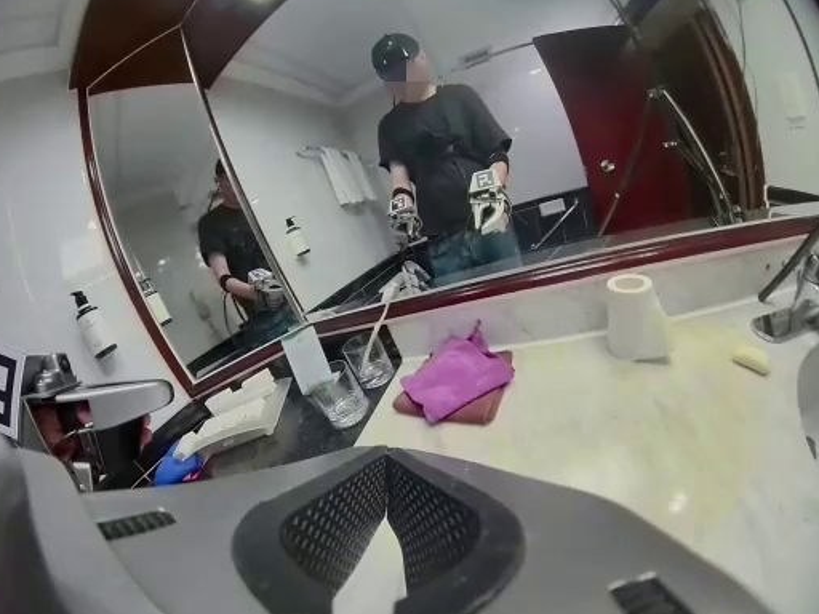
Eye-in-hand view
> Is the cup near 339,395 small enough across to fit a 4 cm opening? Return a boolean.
false
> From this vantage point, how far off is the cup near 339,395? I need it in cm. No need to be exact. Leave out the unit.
38
